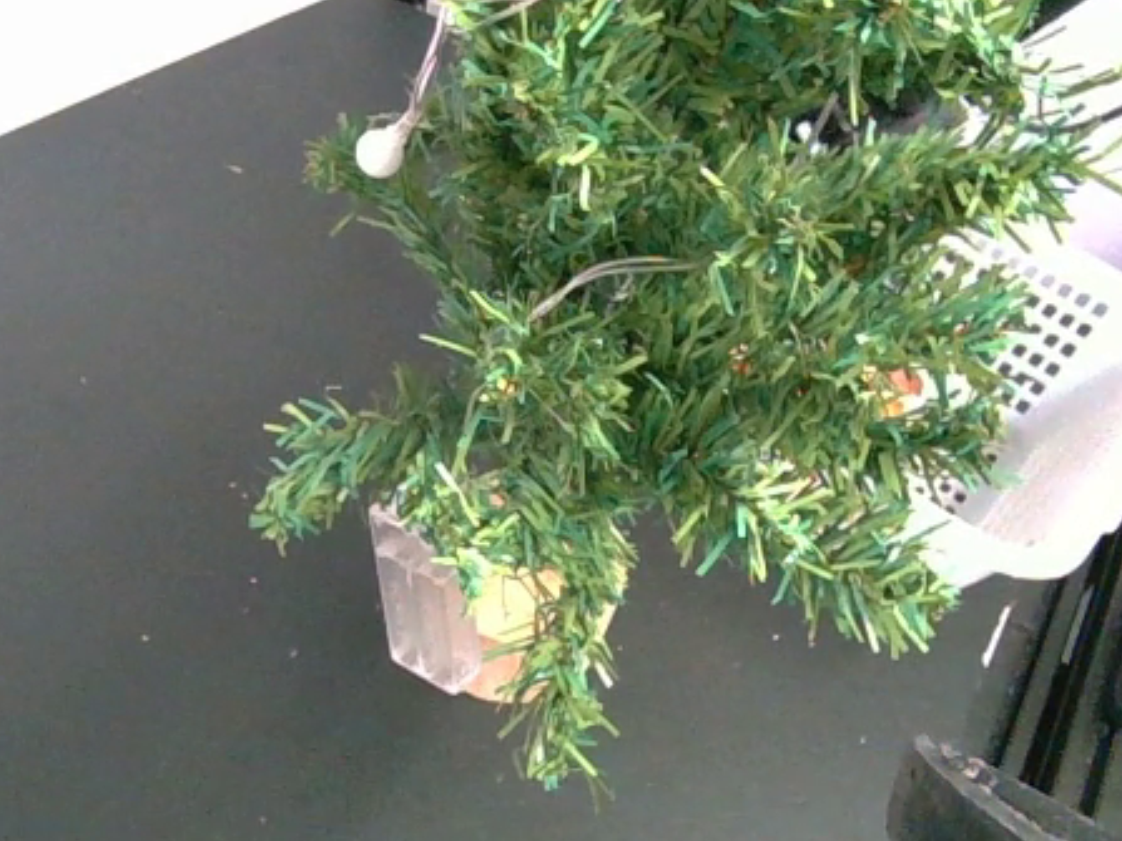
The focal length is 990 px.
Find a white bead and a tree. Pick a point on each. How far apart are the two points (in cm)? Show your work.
White bead: pixel (380, 151), depth ≈ 31.4 cm
Tree: pixel (691, 179), depth ≈ 22.3 cm
Offset in the image plane ≈ 8.3 cm
Depth offset = 31.4 − 22.3 = 9.1 cm
Total distance = √(offset in the image plane² + depth offset²) = √(8.3² + 9.1²) = 12.3 cm
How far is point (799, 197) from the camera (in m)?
0.204
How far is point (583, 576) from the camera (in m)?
0.296
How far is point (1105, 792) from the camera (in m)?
0.450
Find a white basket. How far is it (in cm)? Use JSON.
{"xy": [1110, 360], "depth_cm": 55.2}
